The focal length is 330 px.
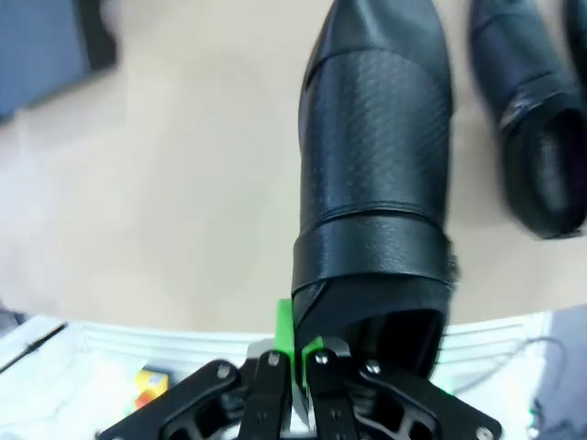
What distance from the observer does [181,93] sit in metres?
0.332

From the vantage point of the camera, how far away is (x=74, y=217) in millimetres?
408

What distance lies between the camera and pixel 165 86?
0.333 meters

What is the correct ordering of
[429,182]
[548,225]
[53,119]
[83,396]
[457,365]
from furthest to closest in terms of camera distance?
1. [83,396]
2. [457,365]
3. [53,119]
4. [548,225]
5. [429,182]

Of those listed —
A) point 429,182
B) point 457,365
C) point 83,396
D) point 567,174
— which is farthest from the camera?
point 83,396

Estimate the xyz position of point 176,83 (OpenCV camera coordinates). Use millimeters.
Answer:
(-131, -157, 329)

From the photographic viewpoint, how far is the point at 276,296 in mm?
378

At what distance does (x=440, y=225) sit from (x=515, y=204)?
0.194m

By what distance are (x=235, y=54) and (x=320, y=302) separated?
0.292m

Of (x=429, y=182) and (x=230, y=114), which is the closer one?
(x=429, y=182)

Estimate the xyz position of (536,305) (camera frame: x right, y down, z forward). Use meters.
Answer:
(0.291, 0.096, 0.321)

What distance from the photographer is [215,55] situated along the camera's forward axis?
31.4 cm

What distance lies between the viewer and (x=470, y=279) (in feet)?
1.081

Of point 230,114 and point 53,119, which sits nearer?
point 230,114

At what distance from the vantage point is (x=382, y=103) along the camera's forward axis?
122 millimetres

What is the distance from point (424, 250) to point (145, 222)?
35.7cm

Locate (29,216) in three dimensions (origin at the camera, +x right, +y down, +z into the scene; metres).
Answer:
(-0.444, -0.016, 0.431)

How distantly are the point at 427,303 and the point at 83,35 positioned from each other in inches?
15.40

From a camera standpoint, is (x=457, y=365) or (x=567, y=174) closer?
(x=567, y=174)

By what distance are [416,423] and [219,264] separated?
32.3 centimetres

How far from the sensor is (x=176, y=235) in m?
0.380

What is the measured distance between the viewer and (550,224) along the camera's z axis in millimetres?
221

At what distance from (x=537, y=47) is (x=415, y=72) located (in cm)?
18.9
